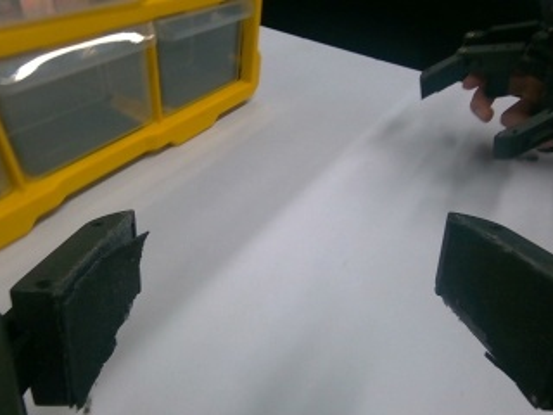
Query: What depth does the camera see the organizer @ <63, 130> at?
[a] 24.6 cm [b] 12.8 cm [c] 47.2 cm [d] 6.7 cm
Result: a
Query: I'd like to know which is nearer the camera: the point at <406, 85> or the point at <317, 213>.
[a] the point at <317, 213> [b] the point at <406, 85>
Result: a
Query: From where this photo was taken, how far away is the point at <61, 97>?
[a] 11.0 cm [b] 23.4 cm [c] 16.0 cm [d] 34.3 cm
Result: b
Query: Which is closer to where the photo was taken from, the point at <389, 137> or the point at <519, 249>?
[a] the point at <389, 137> [b] the point at <519, 249>
Result: b
Query: Tell me how far into the scene the point at <420, 154> sits, measured from the camera.
[a] 20.8 cm [b] 37.4 cm [c] 11.6 cm
Result: b
Query: Checking: how far is the point at <227, 33> from my camera right now?
[a] 7.9 cm [b] 16.6 cm [c] 34.7 cm
Result: c
